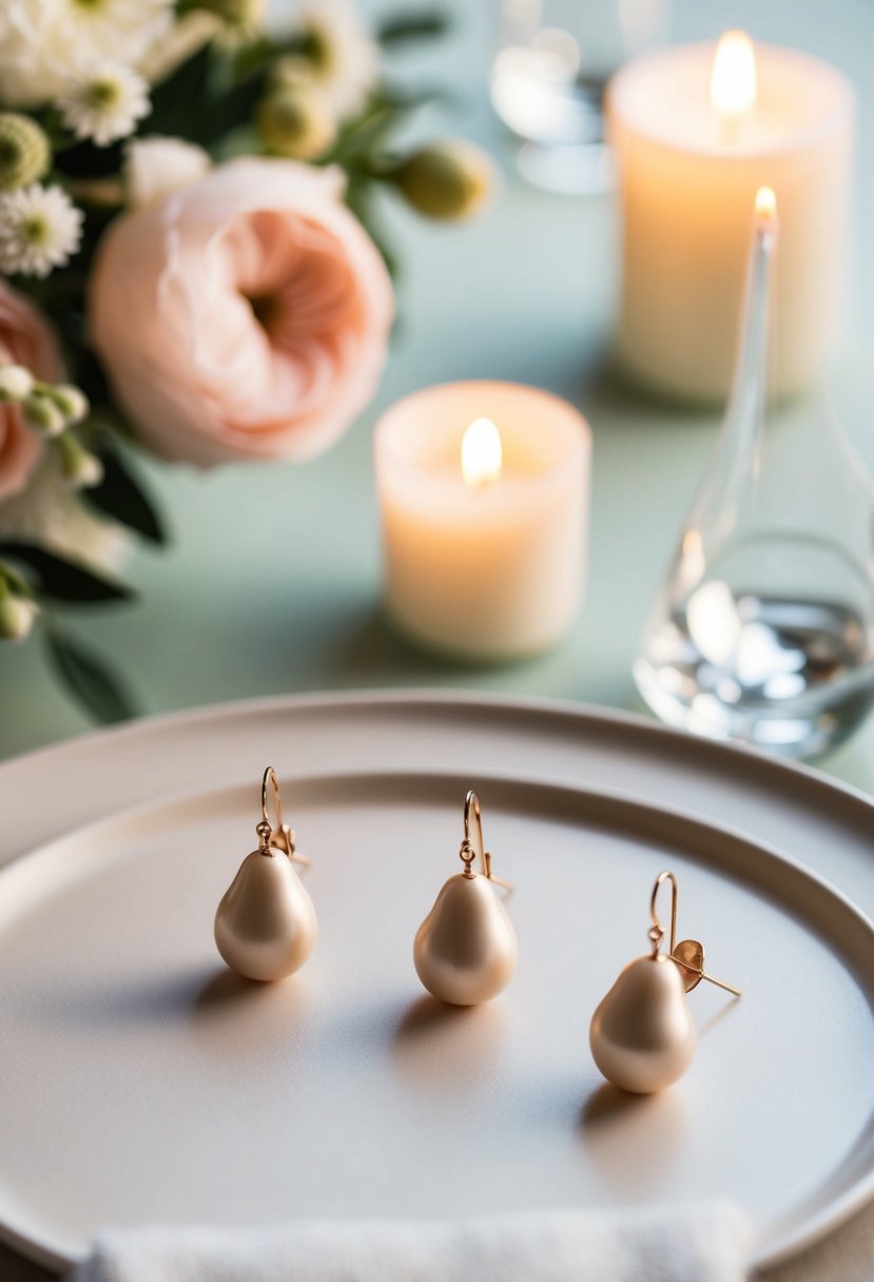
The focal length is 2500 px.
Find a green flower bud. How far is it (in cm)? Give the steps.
Pixel: (445, 179)
Edges: (390, 179), (493, 178)
Span in pixels = √((493 − 390)² + (179 − 178)²) = 103 px
Real span ≈ 2.3 cm
Depth = focal length × real span ÷ span in pixels = 2500 × 2.3 ÷ 103 = 55.8 cm
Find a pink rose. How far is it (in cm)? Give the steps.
Pixel: (241, 313)
Edges: (154, 449), (336, 172)
Span in pixels = √((336 − 154)² + (449 − 172)²) = 331 px
Real span ≈ 6.7 cm
Depth = focal length × real span ÷ span in pixels = 2500 × 6.7 ÷ 331 = 50.6 cm
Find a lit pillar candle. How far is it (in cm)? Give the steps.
Pixel: (711, 199)
Edges: (713, 399), (741, 33)
Span in pixels = √((741 − 713)² + (399 − 33)²) = 367 px
Real span ≈ 8.6 cm
Depth = focal length × real span ÷ span in pixels = 2500 × 8.6 ÷ 367 = 58.6 cm
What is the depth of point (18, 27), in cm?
48.8
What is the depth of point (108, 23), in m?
0.506
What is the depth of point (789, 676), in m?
0.511
